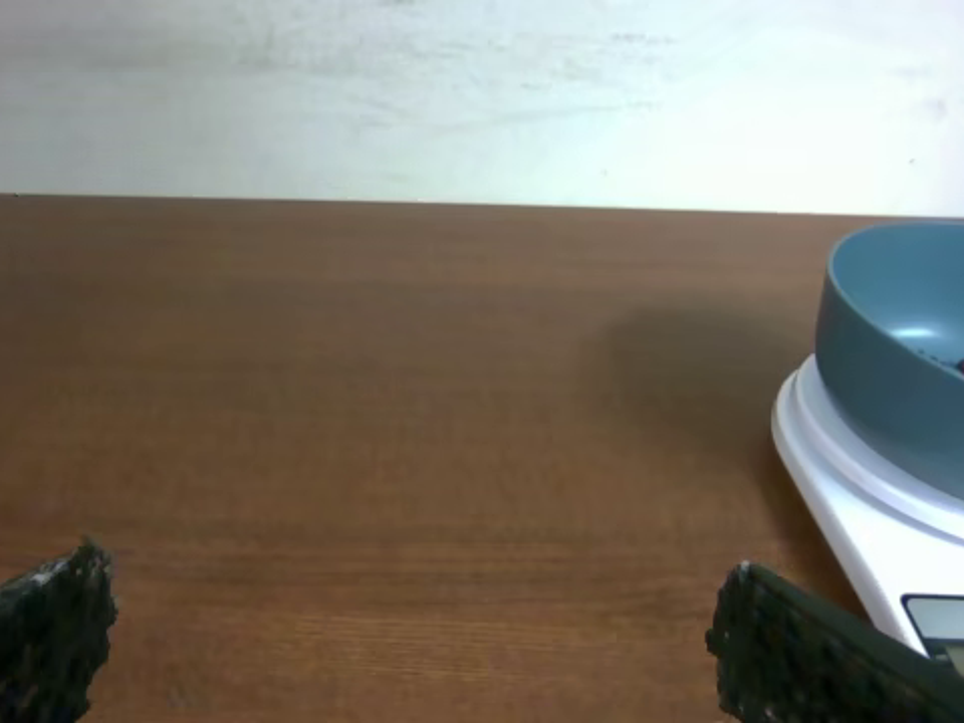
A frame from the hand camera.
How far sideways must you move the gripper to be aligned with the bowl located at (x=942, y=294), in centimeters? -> Right: 28 centimeters
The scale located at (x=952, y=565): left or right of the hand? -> Right
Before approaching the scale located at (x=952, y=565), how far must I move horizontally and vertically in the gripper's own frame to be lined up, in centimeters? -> Right: 21 centimeters, down: 12 centimeters
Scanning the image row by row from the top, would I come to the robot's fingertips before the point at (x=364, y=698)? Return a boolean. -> True
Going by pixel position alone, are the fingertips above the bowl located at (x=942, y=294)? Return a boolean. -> False
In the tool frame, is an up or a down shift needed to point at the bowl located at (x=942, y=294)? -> Down
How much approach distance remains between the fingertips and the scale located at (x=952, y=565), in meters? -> 0.13 meters
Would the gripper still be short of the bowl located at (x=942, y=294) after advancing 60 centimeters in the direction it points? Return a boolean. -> False
